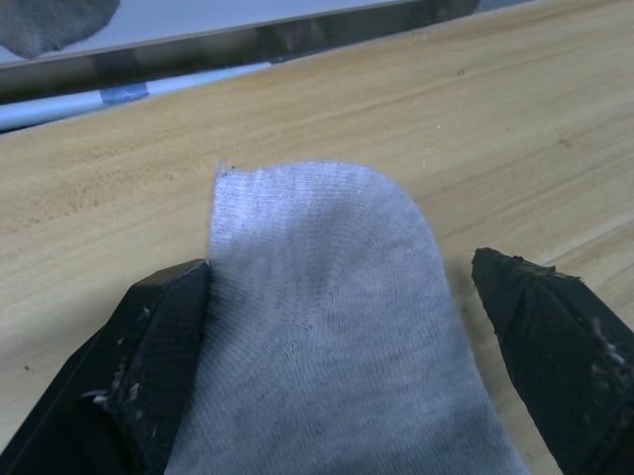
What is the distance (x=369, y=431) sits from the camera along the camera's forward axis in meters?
0.086

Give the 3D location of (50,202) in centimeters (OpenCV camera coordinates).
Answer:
(-7.4, -1.0, 10.8)

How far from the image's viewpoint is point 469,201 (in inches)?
5.10

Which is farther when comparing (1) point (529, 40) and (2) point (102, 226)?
(1) point (529, 40)

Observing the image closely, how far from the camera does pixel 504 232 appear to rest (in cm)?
12.7

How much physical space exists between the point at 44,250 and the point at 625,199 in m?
0.191

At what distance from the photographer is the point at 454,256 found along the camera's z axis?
0.386 ft

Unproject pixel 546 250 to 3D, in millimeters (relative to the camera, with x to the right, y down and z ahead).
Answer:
(76, 5, 127)

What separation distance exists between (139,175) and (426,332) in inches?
3.60

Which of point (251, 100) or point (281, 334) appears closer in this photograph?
point (281, 334)

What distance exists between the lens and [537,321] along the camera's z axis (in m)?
0.075

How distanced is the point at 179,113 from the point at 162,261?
50mm

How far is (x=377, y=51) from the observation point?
0.501 ft

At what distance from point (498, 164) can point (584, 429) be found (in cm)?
9.8

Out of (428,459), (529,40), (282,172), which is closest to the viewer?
(428,459)

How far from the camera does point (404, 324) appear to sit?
0.312 ft

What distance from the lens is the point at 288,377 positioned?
0.291 ft

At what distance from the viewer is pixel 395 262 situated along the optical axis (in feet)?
0.340

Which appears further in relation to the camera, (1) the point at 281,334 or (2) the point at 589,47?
(2) the point at 589,47

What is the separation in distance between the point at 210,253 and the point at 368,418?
5.5 cm

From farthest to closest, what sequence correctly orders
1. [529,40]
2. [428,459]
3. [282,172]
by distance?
[529,40]
[282,172]
[428,459]

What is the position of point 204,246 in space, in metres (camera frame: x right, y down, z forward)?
(-0.030, 0.003, 0.107)
